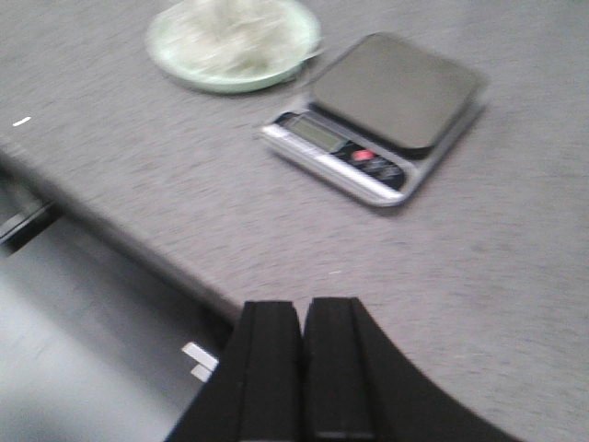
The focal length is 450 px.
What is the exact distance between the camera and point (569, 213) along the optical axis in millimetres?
399

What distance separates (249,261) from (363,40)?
283 mm

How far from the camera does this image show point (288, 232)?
37.2 centimetres

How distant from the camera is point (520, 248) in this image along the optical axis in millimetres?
373

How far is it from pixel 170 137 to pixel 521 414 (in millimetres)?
360

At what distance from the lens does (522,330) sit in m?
0.33

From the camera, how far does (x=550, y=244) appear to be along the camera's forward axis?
37.7 centimetres

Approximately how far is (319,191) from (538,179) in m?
0.21

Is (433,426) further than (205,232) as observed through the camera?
No

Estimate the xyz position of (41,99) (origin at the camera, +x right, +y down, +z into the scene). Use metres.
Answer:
(-0.253, -0.112, 0.463)

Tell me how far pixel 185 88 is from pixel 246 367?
1.406ft

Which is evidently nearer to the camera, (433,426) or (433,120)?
(433,426)

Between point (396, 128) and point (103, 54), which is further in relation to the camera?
point (103, 54)

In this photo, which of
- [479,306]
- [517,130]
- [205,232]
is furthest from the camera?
[517,130]

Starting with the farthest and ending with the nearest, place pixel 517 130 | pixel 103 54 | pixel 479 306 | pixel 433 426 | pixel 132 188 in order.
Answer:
pixel 103 54
pixel 517 130
pixel 132 188
pixel 479 306
pixel 433 426

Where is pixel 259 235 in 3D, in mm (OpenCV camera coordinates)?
(-27, 20, 370)

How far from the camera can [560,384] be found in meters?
0.30

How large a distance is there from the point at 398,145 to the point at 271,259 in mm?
150

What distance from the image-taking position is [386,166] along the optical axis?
0.39 metres

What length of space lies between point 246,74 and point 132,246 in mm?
218

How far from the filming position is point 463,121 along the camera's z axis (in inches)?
17.27

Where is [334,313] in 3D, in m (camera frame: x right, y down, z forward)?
(0.011, 0.027, 0.121)

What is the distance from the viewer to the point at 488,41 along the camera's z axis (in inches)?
22.34
